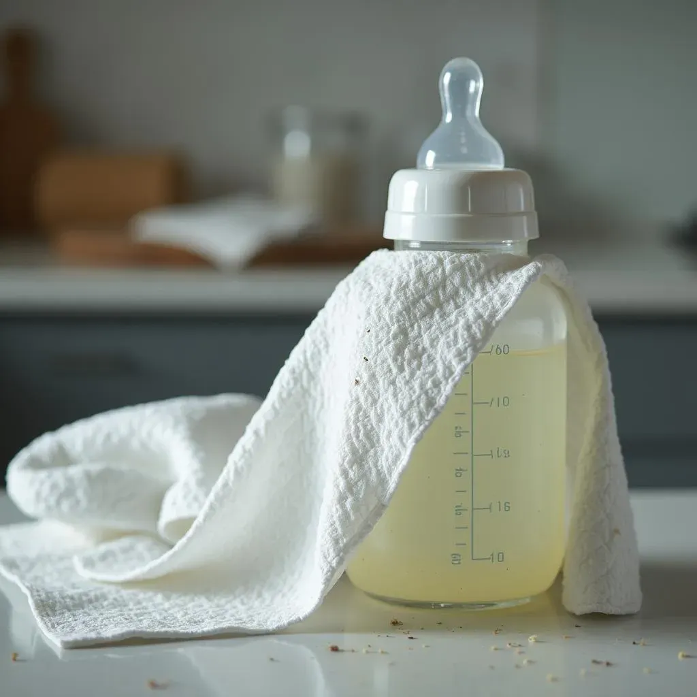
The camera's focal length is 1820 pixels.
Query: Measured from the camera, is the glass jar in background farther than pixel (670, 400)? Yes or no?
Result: yes
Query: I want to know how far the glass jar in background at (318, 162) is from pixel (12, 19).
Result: about 0.3 m
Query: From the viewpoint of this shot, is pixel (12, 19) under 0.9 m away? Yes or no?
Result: no
